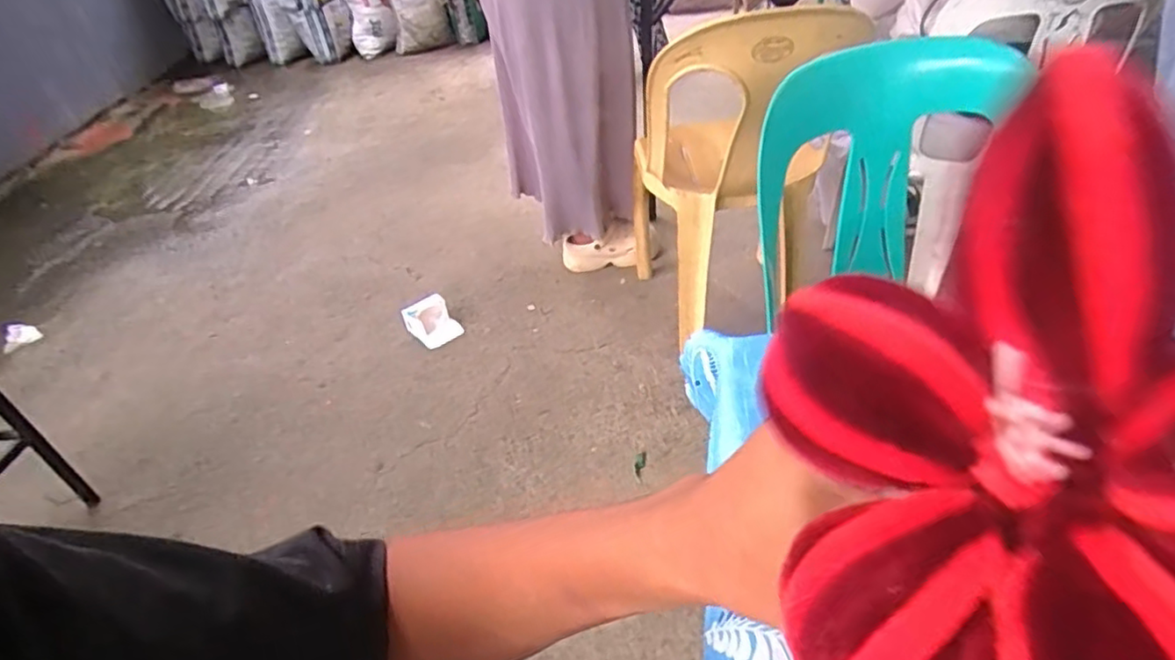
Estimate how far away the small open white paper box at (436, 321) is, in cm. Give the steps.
Edges: (419, 300), (444, 345)
Real size: about 13.1 cm
Size in the image = sqrt((444 - 419)^2 + (345 - 300)^2) = 51 px
Focal length: about 650 px
Depth = focal length * real size / size in the image = 650 * 13.1 / 51 = 167.0 cm
